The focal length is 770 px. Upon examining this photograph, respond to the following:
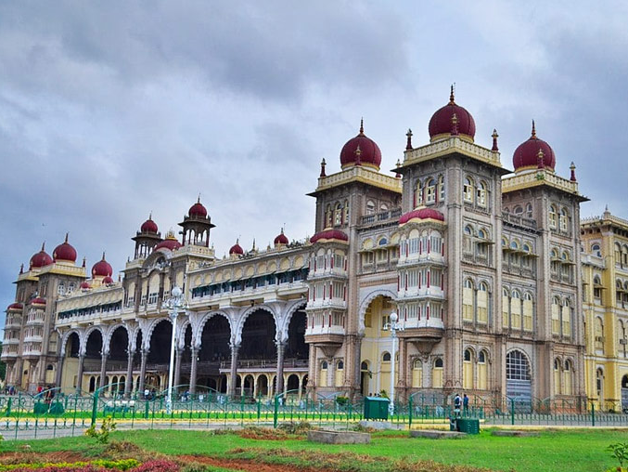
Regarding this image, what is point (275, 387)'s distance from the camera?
211ft

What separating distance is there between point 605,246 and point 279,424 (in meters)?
44.8

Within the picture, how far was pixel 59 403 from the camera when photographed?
107 feet

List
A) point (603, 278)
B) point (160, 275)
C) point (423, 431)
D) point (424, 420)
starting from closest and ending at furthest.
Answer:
1. point (423, 431)
2. point (424, 420)
3. point (603, 278)
4. point (160, 275)

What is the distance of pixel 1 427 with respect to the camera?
1048 inches

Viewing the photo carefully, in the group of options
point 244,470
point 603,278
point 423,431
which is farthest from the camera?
point 603,278

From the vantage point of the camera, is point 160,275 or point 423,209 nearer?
point 423,209

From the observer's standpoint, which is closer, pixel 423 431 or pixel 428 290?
pixel 423 431

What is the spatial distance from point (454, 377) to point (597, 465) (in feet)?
95.4

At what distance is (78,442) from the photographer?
2164cm

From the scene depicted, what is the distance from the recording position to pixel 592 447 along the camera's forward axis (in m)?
22.5

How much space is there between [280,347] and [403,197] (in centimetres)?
1645

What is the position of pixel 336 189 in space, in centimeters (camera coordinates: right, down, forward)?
(168, -352, 5767)

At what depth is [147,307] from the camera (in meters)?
78.9

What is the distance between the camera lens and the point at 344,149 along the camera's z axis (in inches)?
2342

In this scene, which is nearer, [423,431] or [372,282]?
[423,431]

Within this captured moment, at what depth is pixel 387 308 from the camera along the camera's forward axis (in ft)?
178

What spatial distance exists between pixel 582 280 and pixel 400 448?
43389mm

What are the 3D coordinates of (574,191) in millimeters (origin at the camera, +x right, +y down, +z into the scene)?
(19712, -3334, 57353)

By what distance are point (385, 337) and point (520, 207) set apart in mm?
14456

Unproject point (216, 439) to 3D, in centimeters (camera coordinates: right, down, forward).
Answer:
(-303, 632, 2412)

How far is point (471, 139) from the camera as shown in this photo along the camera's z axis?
52313mm

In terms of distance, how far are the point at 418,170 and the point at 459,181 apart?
3.52 meters
